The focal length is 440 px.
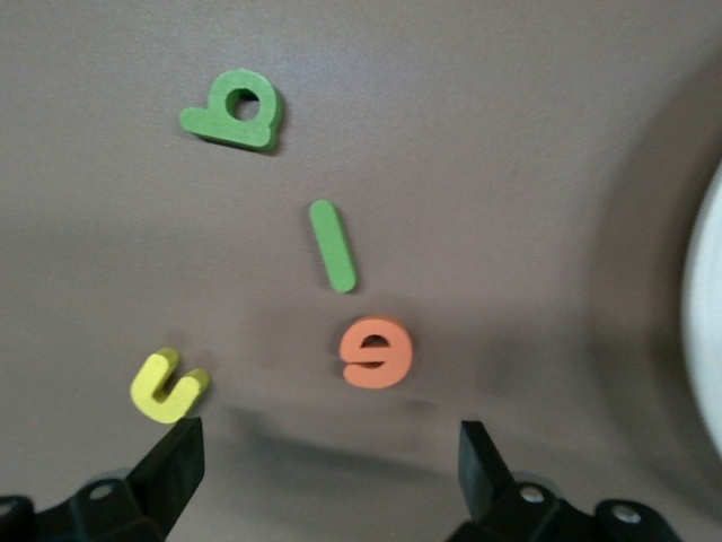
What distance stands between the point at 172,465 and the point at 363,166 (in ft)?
0.368

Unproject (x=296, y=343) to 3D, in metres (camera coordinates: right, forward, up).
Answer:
(-0.025, 0.164, -0.027)

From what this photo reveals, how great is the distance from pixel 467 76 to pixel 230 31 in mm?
84

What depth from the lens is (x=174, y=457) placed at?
0.417ft

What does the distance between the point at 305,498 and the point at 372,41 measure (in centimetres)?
17.2

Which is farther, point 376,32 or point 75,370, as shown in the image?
point 75,370

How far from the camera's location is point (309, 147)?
15.5cm

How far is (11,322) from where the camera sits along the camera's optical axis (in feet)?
0.570

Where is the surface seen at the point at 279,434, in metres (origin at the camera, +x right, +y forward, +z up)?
(-0.033, 0.169, -0.063)

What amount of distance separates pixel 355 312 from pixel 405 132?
6.6 cm

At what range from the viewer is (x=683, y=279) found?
147 millimetres

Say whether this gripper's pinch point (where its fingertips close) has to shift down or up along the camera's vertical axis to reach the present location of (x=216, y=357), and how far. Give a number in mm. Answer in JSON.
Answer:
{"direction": "up", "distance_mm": 27}

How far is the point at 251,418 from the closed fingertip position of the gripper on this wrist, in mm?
34

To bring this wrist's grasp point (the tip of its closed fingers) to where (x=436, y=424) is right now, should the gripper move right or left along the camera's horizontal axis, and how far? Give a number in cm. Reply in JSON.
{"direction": "right", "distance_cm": 3.8}

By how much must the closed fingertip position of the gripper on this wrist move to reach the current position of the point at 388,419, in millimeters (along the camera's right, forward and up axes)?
(20, 1, 4)

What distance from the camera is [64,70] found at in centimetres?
15.9

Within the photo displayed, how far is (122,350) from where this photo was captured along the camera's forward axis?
0.560ft

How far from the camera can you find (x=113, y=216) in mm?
164

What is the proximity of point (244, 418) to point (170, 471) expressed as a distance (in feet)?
0.151

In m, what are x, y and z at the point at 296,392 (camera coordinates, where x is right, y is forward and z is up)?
(-0.026, 0.166, -0.046)

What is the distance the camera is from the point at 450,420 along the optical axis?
162mm

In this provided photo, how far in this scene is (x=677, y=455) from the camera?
15.4 centimetres

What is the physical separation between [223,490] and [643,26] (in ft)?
0.738
